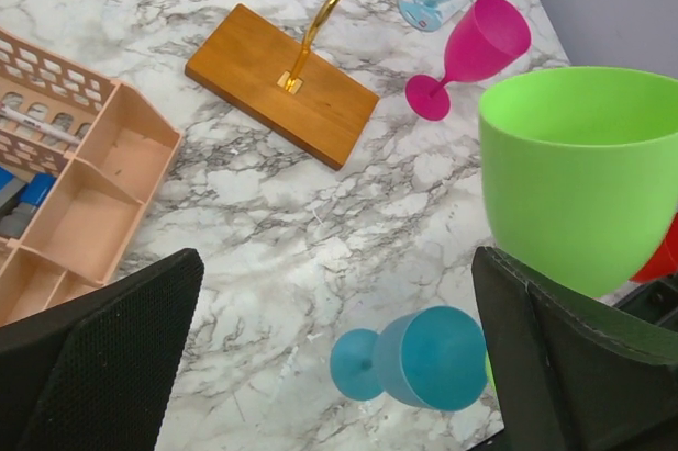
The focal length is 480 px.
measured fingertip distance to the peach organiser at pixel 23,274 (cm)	36.2
